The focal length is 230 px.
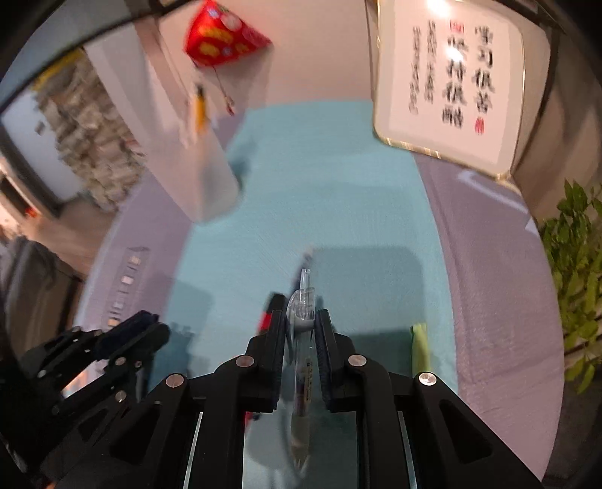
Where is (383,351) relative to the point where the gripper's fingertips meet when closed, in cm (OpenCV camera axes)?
(5.8, 3.0, 1.7)

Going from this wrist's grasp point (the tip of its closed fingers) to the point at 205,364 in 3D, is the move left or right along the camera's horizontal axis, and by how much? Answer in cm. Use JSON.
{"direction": "left", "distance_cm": 7.6}

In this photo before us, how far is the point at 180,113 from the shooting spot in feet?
1.733

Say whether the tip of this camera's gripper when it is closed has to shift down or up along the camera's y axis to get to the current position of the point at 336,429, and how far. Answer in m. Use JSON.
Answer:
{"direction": "down", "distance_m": 0.079}

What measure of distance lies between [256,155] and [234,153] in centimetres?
3.8

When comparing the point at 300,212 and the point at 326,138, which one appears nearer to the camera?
the point at 300,212

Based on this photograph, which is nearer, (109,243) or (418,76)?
(418,76)

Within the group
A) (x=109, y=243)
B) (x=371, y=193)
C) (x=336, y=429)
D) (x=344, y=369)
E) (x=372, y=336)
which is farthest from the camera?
(x=109, y=243)

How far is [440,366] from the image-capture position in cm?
13.0

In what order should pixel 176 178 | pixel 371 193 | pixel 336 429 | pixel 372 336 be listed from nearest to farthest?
pixel 336 429 < pixel 372 336 < pixel 176 178 < pixel 371 193

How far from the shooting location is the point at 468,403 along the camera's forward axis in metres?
0.108

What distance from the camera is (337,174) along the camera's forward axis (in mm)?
238

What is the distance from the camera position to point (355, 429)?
4.75 inches

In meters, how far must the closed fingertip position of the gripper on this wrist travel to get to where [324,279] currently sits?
0.059

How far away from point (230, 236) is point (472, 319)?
9.03 inches

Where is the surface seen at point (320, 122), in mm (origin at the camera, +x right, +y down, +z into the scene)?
(31, -200, 303)

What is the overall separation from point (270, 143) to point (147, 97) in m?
0.534

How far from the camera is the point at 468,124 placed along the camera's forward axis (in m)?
0.184

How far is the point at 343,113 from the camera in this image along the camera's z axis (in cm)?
30.9

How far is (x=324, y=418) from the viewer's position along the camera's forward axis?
0.422ft

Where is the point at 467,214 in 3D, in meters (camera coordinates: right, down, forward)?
(0.170, -0.043, 0.186)

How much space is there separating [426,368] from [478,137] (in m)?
0.258

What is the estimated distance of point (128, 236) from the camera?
25.8 centimetres

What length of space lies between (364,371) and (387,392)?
0.013 meters

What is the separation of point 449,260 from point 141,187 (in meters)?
0.438

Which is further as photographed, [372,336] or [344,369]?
[372,336]

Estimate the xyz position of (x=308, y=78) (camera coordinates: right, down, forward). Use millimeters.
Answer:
(24, -451, 456)
